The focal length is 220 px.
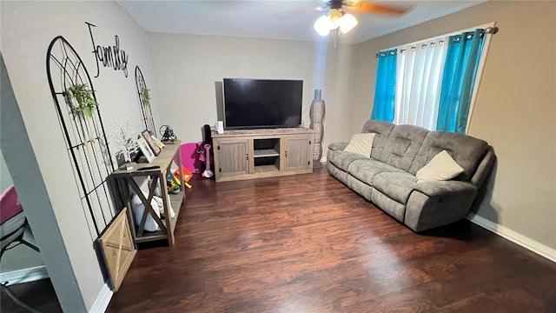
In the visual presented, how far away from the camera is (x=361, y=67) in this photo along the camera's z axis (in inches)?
166

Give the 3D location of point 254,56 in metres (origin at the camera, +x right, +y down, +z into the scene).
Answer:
(-0.41, -1.71, 3.85)

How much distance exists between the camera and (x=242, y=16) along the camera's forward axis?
8.80ft

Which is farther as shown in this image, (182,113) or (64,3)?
(182,113)

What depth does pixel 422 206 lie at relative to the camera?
218 centimetres

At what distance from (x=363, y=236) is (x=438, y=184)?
3.00ft

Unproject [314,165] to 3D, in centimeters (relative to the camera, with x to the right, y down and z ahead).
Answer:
(68, 17, 425)

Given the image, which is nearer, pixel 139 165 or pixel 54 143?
pixel 54 143

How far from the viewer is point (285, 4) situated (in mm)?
2318

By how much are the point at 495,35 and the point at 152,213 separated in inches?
147

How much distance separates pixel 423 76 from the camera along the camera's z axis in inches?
121

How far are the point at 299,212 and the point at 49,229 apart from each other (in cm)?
212

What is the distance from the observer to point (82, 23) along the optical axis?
1588 millimetres

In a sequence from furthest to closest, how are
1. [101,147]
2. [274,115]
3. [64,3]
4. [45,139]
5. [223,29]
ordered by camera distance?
[274,115], [223,29], [101,147], [64,3], [45,139]

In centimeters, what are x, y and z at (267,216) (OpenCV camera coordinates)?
(-13, 69, 261)

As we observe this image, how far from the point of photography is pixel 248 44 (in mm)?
3777

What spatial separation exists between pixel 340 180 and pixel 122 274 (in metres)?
2.89

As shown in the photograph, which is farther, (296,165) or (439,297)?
(296,165)

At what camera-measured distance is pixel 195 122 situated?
3875 mm

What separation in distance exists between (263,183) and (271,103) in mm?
1331

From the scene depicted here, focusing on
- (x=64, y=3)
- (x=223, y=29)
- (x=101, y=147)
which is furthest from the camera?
(x=223, y=29)

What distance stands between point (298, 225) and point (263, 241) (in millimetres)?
447

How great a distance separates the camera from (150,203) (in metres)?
2.00
